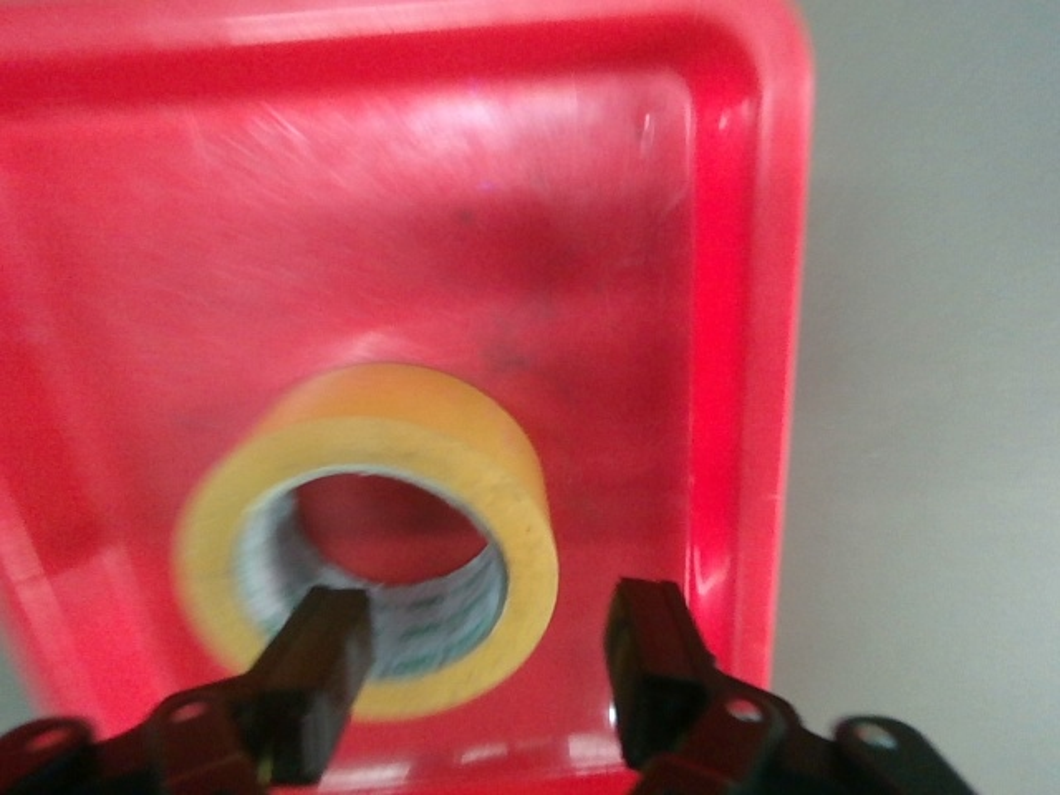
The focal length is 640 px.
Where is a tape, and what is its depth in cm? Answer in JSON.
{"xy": [454, 633], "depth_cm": 21.8}
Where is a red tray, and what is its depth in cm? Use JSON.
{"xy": [532, 199], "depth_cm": 20.2}
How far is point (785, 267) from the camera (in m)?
0.187
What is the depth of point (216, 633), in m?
0.198
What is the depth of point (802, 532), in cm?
25.4
